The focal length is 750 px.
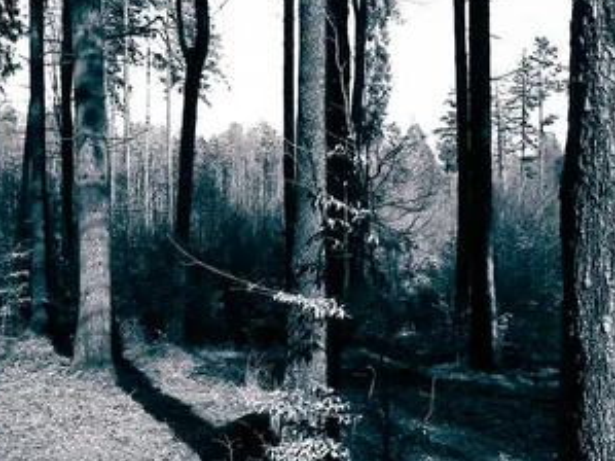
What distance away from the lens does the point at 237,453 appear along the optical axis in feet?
22.3

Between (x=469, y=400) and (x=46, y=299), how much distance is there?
29.7ft

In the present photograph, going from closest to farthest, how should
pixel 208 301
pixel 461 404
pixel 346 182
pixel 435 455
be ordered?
pixel 346 182 → pixel 435 455 → pixel 461 404 → pixel 208 301

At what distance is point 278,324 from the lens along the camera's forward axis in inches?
672

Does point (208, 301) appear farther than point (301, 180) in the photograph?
Yes

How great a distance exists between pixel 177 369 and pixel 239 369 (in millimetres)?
994

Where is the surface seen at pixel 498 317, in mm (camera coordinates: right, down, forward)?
(3341, 1546, 13179)

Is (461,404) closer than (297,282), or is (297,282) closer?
(297,282)

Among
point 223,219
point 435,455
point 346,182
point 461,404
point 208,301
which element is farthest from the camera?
point 223,219

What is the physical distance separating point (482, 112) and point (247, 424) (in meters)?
7.64

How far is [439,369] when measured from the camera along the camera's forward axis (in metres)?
12.5

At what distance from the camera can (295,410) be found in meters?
4.95

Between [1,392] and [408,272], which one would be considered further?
[408,272]

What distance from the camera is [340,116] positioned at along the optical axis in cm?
570

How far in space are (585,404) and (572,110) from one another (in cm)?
114

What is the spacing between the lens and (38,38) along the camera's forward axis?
53.5 ft

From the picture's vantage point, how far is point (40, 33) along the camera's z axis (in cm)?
1647

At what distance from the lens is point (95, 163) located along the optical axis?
1091 centimetres

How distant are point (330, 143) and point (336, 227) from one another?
33.5 inches

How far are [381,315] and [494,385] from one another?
699cm

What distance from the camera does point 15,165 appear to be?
111ft

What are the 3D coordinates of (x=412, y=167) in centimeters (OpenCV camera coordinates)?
(66, -39, 484)

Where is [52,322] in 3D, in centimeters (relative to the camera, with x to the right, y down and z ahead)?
(-578, 209, 1687)
